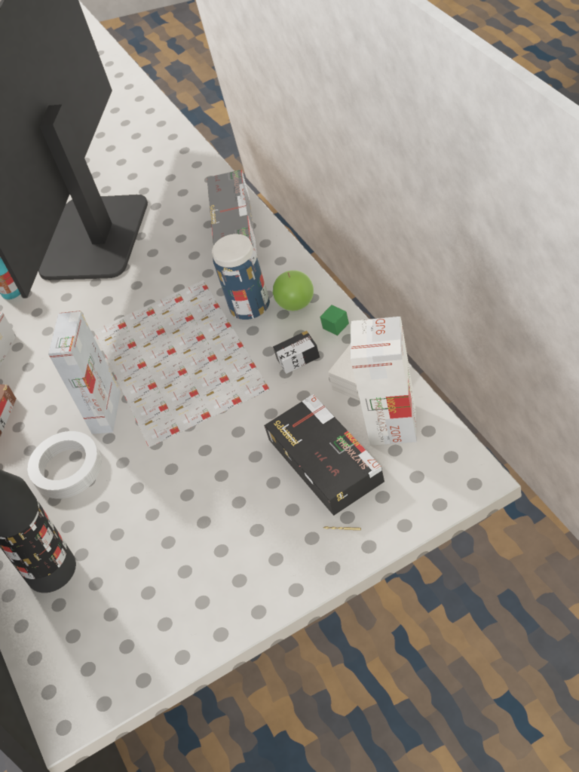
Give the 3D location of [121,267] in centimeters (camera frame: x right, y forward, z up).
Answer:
(-30.3, 194.8, 21.4)

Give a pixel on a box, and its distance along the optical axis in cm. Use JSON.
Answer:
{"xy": [84, 372], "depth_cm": 161.3}

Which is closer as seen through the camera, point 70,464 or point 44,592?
point 44,592

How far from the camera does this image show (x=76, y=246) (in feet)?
6.596

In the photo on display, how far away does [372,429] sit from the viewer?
1568 mm

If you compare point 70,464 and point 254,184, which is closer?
point 70,464

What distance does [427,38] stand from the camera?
174.3 cm

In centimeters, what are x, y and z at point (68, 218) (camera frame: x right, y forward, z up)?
(-42.3, 206.9, 32.0)

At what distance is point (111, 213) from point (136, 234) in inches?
3.35

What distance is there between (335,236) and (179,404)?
1122 millimetres

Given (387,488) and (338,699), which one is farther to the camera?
(338,699)

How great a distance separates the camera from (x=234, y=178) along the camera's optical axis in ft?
6.436

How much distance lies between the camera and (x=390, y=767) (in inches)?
79.80

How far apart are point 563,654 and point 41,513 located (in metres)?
1.132

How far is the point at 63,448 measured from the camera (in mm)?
1704

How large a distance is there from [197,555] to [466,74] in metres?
0.845

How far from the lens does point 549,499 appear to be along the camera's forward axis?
2.285 metres

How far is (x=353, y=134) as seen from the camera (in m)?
2.255
